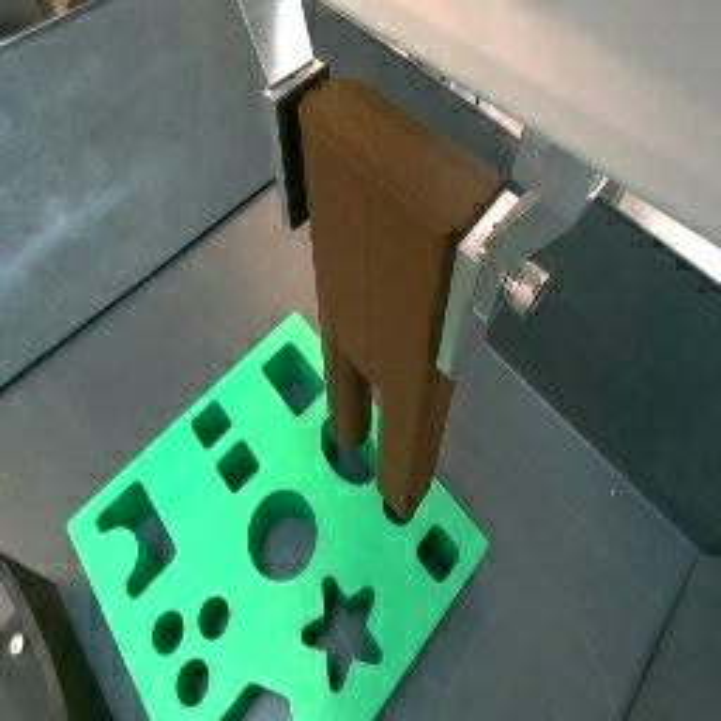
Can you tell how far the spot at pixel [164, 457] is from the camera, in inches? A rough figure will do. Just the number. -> 14
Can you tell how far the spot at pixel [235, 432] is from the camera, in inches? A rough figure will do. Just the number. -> 14
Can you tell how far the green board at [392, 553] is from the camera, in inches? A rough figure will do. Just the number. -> 13
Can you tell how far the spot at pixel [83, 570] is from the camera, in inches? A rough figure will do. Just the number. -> 14
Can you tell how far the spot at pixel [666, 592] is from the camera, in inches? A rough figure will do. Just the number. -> 14
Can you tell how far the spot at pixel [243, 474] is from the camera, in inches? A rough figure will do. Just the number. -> 15
